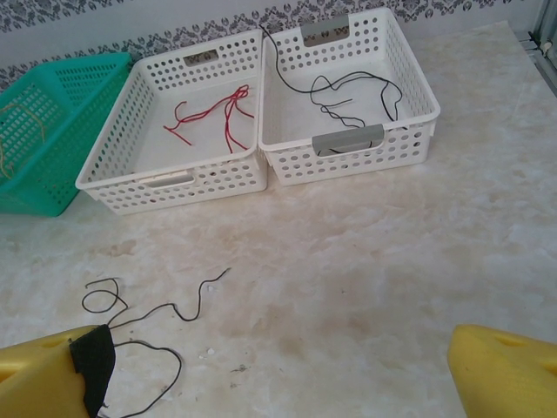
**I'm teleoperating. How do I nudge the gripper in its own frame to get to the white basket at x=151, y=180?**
In gripper coordinates, the offset from the fingertips to the white basket at x=151, y=180 is 0.160 metres left, 0.080 metres down and 0.340 metres forward.

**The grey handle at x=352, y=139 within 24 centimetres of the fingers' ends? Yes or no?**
No

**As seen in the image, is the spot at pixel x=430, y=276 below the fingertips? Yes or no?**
No.

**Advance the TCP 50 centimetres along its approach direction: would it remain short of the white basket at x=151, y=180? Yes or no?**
No

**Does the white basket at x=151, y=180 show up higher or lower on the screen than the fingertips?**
The white basket at x=151, y=180 is higher in the photo.

